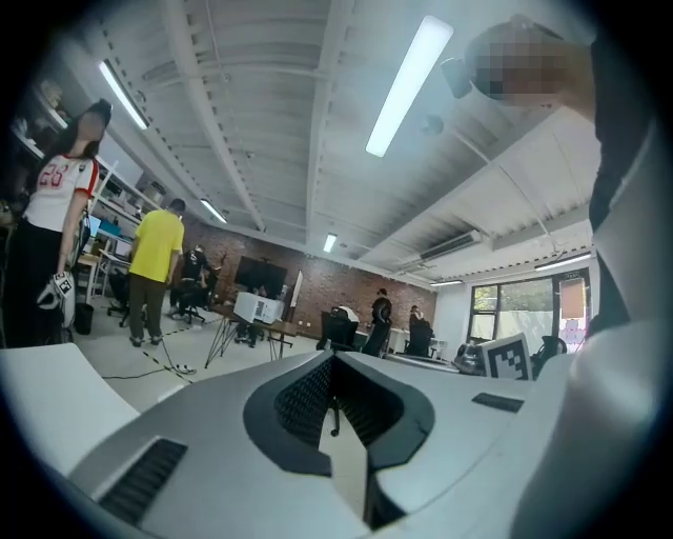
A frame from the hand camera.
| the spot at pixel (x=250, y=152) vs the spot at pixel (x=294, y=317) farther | The spot at pixel (x=294, y=317) |
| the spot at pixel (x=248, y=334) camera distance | 2.80 m |
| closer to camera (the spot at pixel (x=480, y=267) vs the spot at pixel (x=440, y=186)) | The spot at pixel (x=440, y=186) |
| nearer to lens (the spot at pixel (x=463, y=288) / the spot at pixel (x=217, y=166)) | The spot at pixel (x=217, y=166) |
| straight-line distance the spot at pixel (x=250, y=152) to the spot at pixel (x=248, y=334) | 3.25 m |
